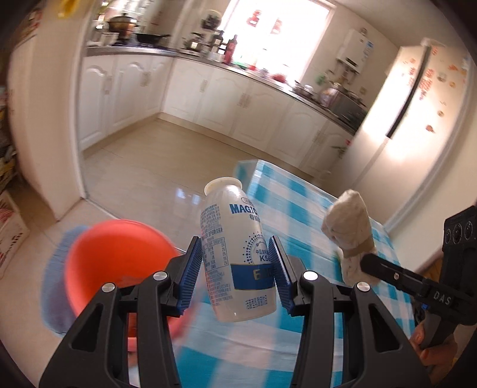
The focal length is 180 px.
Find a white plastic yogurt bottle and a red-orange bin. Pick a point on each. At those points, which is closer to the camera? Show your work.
White plastic yogurt bottle: pixel (235, 251), depth ≈ 9.6 cm
Red-orange bin: pixel (119, 263), depth ≈ 30.4 cm
Depths: 9.6 < 30.4
Closer: white plastic yogurt bottle
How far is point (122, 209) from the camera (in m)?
0.855
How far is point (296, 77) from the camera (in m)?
1.740
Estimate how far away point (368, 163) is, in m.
0.971
